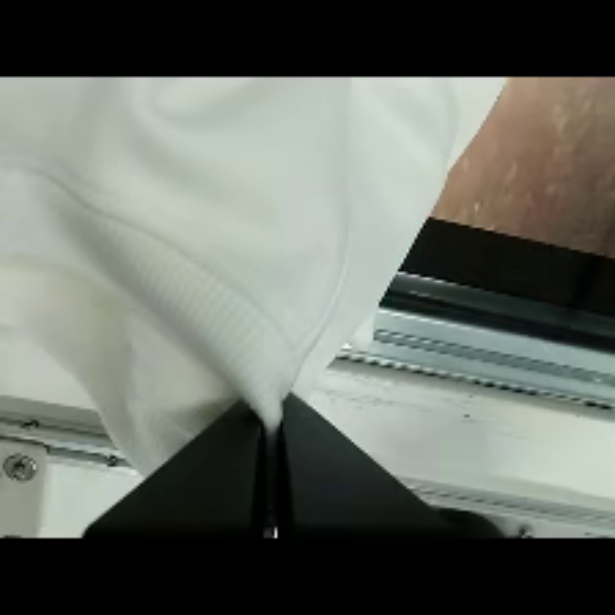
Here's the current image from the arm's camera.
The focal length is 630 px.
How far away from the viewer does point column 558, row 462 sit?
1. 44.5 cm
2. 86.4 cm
1.
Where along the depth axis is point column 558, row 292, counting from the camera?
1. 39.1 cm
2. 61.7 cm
1.
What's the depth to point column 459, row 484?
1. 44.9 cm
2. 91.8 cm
1.
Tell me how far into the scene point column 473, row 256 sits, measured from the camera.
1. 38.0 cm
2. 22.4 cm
1.
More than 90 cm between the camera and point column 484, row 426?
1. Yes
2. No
2.
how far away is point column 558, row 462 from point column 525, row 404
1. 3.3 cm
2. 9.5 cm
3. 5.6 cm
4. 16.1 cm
3.
